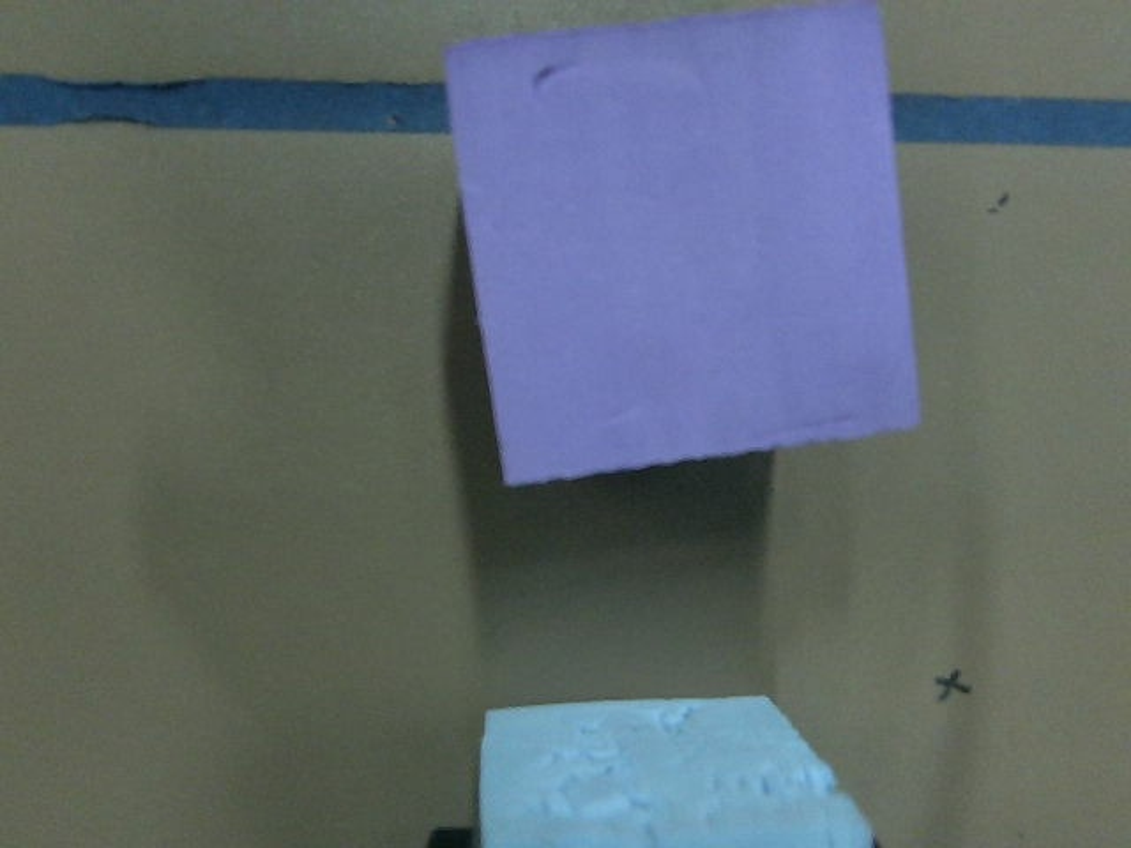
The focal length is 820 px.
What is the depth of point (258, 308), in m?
0.165
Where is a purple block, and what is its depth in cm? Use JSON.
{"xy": [683, 246], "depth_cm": 11.2}
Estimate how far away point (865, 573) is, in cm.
18.0
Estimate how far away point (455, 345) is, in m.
0.169
